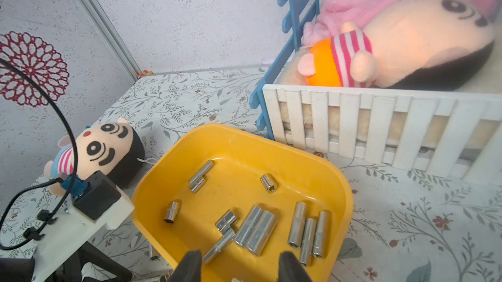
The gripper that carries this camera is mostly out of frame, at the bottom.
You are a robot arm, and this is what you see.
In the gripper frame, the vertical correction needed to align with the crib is 30 mm up.
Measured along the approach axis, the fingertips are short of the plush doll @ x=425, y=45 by 163 mm.
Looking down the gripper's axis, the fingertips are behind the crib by 114 mm.
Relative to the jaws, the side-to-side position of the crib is 200 mm right.
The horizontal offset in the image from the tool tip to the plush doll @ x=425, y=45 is 178 mm right.
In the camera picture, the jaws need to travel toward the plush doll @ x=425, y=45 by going up.
